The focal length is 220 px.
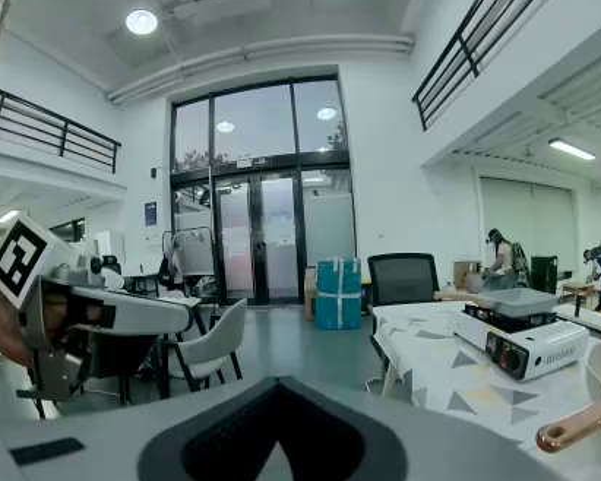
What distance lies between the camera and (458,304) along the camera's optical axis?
0.915m

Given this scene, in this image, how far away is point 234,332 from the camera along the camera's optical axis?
101.0 centimetres

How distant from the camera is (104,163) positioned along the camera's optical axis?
3521 millimetres

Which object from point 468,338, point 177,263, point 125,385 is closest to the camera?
point 468,338

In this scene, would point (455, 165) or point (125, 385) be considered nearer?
point (125, 385)

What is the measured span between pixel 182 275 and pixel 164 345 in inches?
122.24

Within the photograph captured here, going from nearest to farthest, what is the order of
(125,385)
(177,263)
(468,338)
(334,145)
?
(468,338), (125,385), (177,263), (334,145)

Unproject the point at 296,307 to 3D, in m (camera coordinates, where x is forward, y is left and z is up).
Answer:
(3.684, 0.066, -1.159)

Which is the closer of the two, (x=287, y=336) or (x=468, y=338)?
(x=468, y=338)

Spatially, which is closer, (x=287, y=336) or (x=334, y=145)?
(x=287, y=336)

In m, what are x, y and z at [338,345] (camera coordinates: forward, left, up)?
(2.161, -0.420, -1.103)

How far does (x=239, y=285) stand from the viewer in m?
3.942

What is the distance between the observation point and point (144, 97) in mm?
3896

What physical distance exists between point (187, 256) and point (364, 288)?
10.154ft

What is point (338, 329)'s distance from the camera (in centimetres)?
261.5

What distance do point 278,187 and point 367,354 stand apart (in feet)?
10.177

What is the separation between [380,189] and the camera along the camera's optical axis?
141.59 inches

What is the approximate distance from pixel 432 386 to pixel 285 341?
7.179 ft

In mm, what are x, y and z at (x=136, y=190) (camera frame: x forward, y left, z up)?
(3815, 3300, 1110)

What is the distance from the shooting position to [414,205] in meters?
3.554

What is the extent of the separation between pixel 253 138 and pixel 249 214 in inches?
58.79

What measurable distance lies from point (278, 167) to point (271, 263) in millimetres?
1762

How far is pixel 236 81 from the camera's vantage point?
3.939 meters
